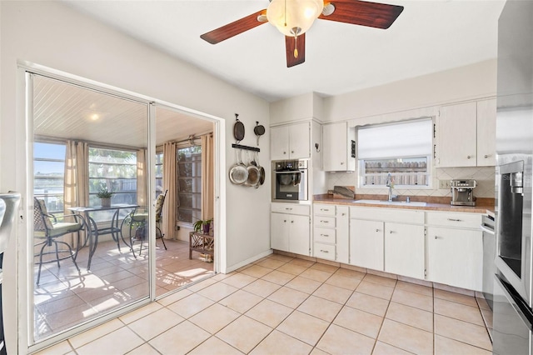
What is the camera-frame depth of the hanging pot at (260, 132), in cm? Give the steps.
Opposite edges: (264, 126), (257, 146)
Real size parallel to the image plane ≈ 32.9 cm
Size in the image = √((264 - 257)² + (146 - 126)²) = 21 px
Focal length ≈ 240 px
Depth = focal length × real size / size in the image = 240 × 32.9 / 21 = 376.0 cm
